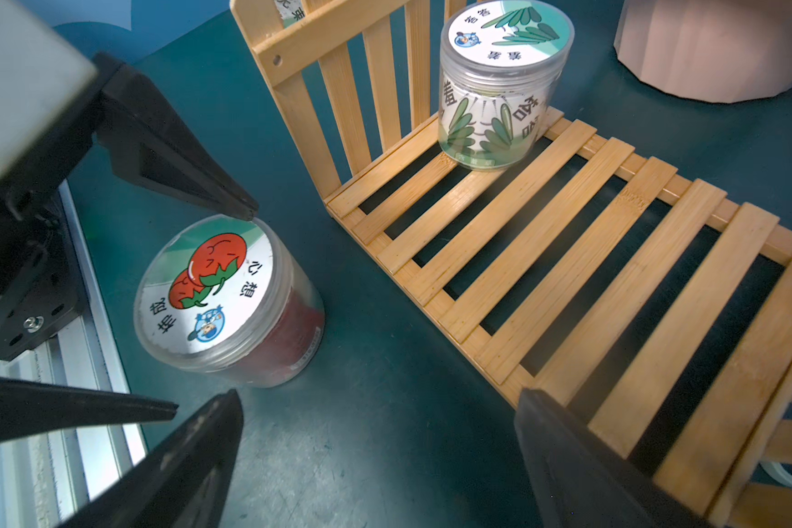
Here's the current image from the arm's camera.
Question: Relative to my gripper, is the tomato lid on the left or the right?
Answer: left

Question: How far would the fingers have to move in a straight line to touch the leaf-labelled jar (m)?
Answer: 0.197

